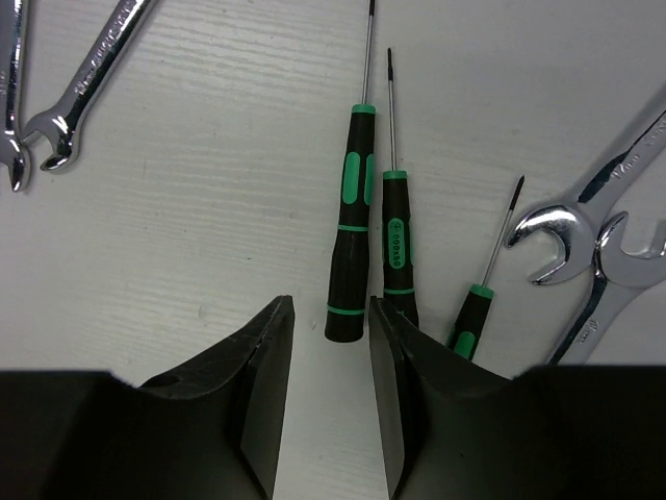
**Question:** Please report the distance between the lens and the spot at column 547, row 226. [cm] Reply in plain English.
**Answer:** In camera coordinates, the spot at column 547, row 226 has a depth of 16.7 cm.

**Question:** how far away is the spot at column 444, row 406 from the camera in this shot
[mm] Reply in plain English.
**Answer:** From where the picture was taken, the spot at column 444, row 406 is about 50 mm away.

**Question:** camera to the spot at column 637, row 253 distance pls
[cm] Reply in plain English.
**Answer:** The spot at column 637, row 253 lies at roughly 16.7 cm from the camera.

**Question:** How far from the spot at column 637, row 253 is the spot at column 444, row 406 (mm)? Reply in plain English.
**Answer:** The distance separating the spot at column 444, row 406 and the spot at column 637, row 253 is roughly 163 mm.

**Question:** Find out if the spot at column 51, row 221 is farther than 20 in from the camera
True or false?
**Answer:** False.

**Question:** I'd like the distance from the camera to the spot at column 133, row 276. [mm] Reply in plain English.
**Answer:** The camera sees the spot at column 133, row 276 at a depth of 192 mm.

